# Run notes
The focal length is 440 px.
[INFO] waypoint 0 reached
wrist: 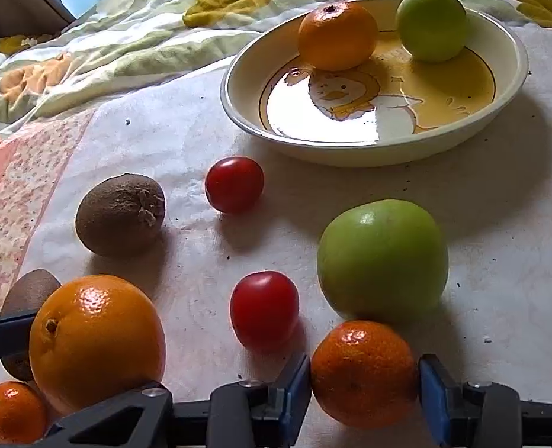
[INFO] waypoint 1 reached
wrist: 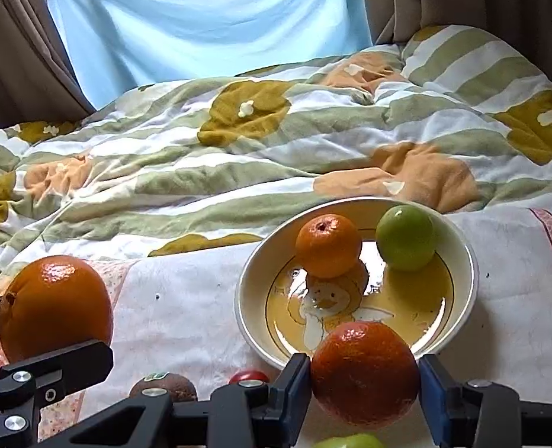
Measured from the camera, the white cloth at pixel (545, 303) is 0.31 meters away.
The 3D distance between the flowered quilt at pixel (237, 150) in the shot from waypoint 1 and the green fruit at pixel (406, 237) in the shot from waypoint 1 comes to 0.70 meters.
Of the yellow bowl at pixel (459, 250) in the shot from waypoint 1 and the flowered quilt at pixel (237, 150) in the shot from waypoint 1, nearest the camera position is the yellow bowl.
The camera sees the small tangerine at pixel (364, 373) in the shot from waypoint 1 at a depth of 0.12 meters.
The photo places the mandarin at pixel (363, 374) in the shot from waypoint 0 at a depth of 0.12 meters.
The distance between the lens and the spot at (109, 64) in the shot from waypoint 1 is 1.62 meters.
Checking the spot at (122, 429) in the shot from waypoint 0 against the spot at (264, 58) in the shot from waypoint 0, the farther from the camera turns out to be the spot at (264, 58) in the shot from waypoint 0.
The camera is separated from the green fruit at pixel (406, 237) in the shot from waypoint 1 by 0.35 meters.
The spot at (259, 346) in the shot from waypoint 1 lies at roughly 0.32 meters from the camera.
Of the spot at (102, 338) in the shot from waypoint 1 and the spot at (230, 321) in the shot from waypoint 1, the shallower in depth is the spot at (102, 338) in the shot from waypoint 1.
